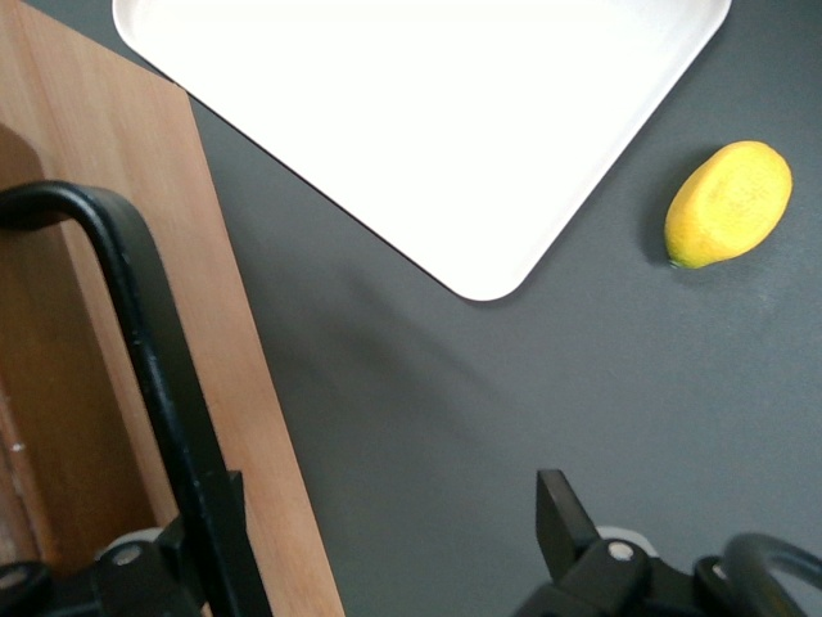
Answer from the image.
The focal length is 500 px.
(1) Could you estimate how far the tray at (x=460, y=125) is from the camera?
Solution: 35.0 centimeters.
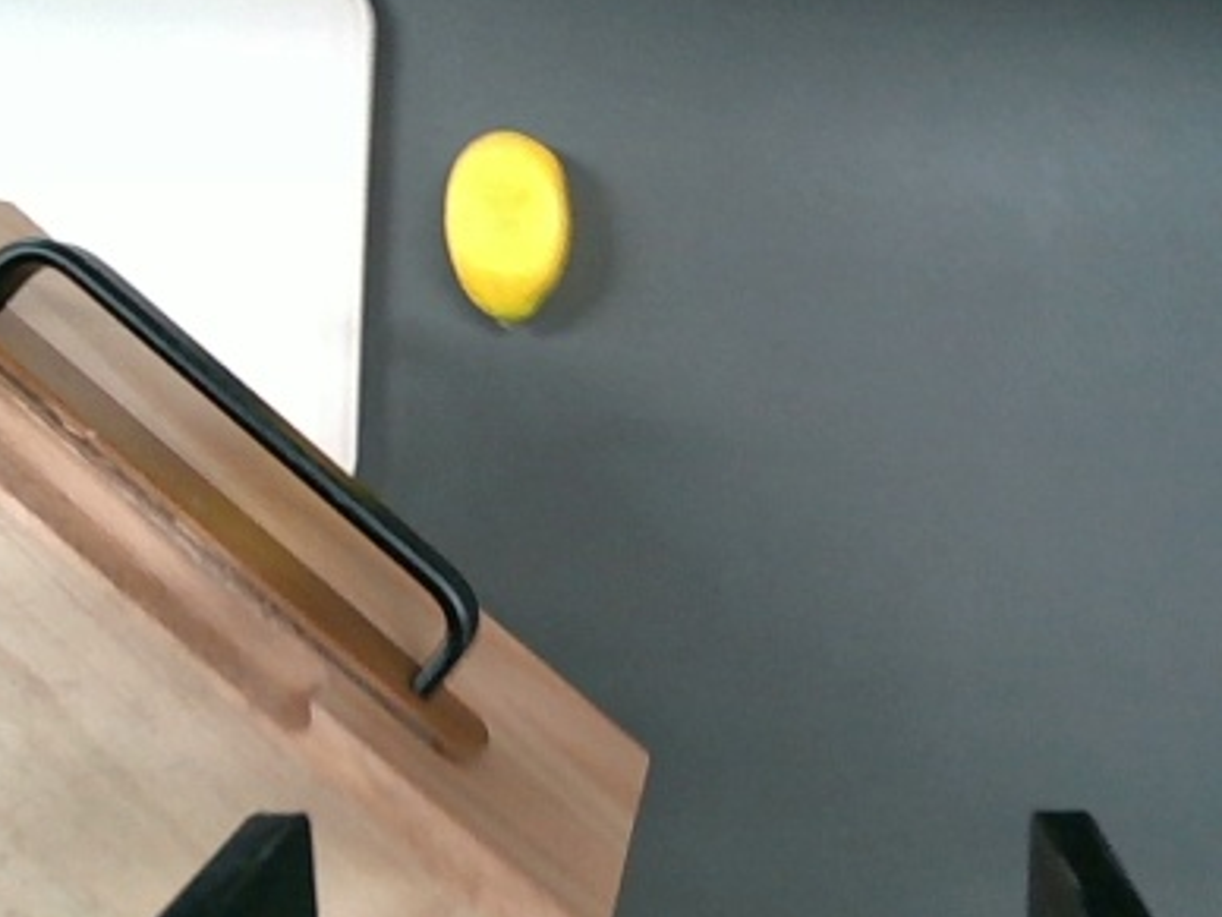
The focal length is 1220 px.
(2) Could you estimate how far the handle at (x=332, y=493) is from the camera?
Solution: 26.9 centimeters.
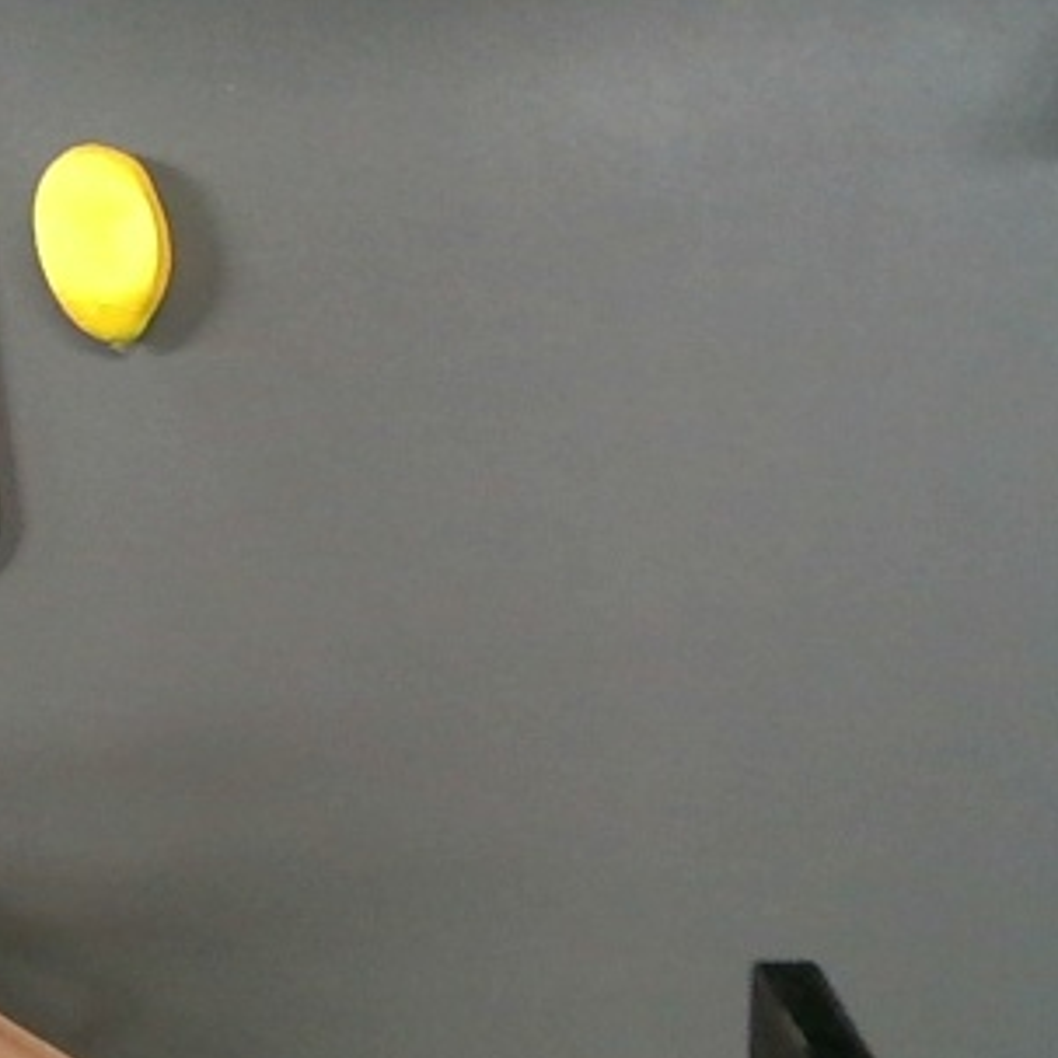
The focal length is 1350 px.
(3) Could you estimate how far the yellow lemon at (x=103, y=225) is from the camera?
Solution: 57.1 centimeters.
